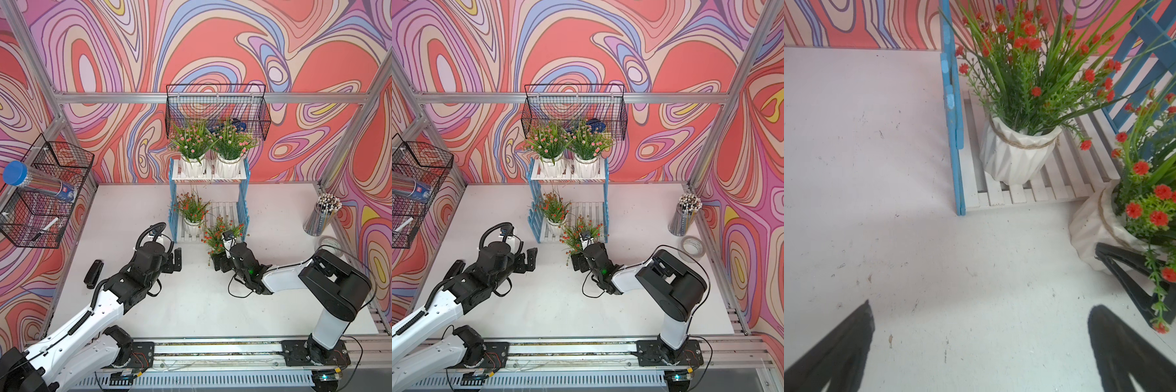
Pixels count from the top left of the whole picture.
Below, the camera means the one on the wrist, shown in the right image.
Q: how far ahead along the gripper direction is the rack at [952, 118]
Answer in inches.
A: 4.0 in
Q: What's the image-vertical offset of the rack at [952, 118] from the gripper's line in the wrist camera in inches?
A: up 2.4 in
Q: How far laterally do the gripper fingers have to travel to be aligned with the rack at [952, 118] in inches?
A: left 0.7 in
